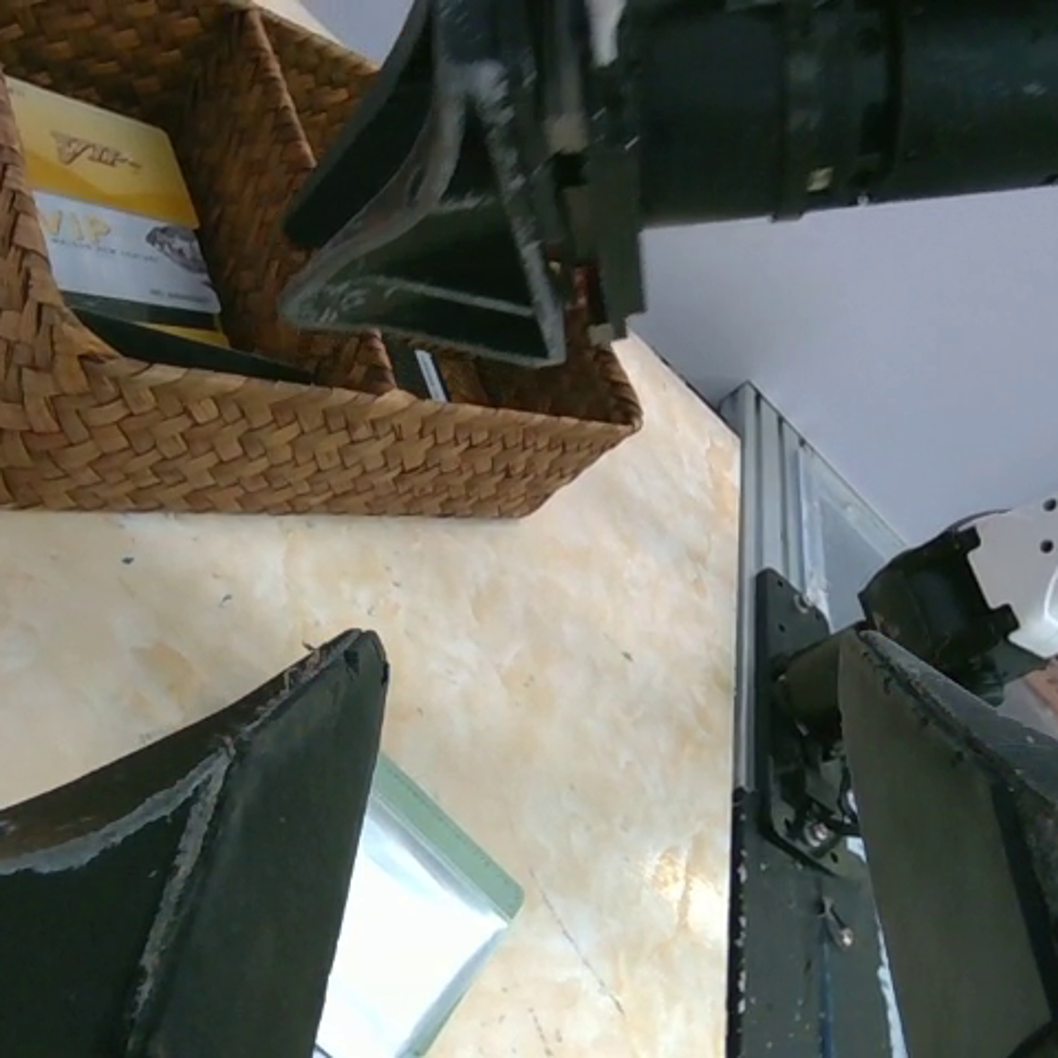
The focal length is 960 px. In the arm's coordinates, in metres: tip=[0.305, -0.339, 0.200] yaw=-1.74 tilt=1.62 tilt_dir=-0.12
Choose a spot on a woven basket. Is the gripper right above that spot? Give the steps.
Woven basket: at (76, 428)
Where the gripper would land: (139, 969)
Gap right in the picture ≈ -0.079 m
Gap up in the picture ≈ 0.110 m
Picture right, in the arm's axes = (cos(yaw), sin(yaw)) = (cos(-1.74), sin(-1.74)) = (-0.168, -0.986)
Picture up, in the arm's axes = (-sin(yaw), cos(yaw)) = (0.986, -0.168)
Move = gap right · picture right + gap up · picture up = -0.079 · (-0.168, -0.986) + 0.110 · (0.986, -0.168) = (0.122, 0.059) m
Goal = tip + move = (0.305, -0.339) + (0.122, 0.059) = (0.427, -0.280) m
Distance to move = √(0.122² + 0.059²) = 0.136 m
Lined up (within 0.02 m)? 0.136 ≥ 0.02, so no
